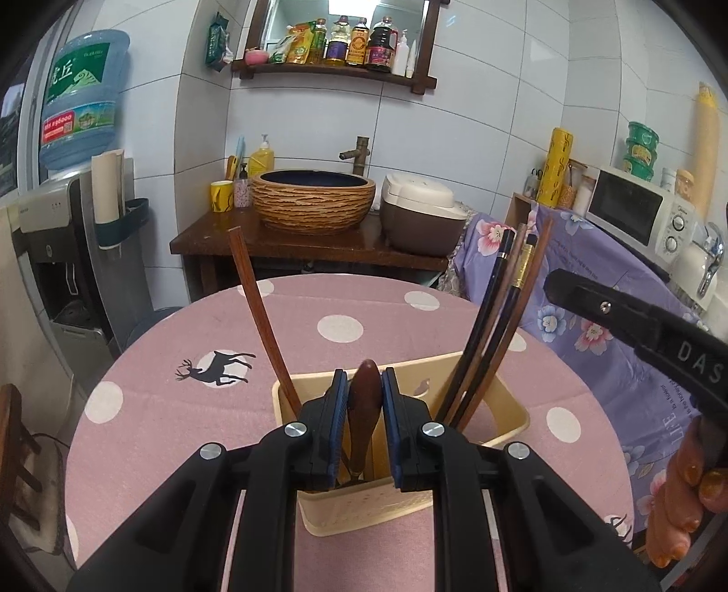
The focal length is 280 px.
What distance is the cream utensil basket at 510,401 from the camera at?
6.1 inches
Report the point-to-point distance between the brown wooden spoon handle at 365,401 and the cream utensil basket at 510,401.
4.2 inches
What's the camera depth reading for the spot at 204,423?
10.0 inches
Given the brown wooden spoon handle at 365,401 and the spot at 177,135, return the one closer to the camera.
The brown wooden spoon handle at 365,401
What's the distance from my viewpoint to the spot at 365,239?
30.3 inches
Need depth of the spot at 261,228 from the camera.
29.9 inches
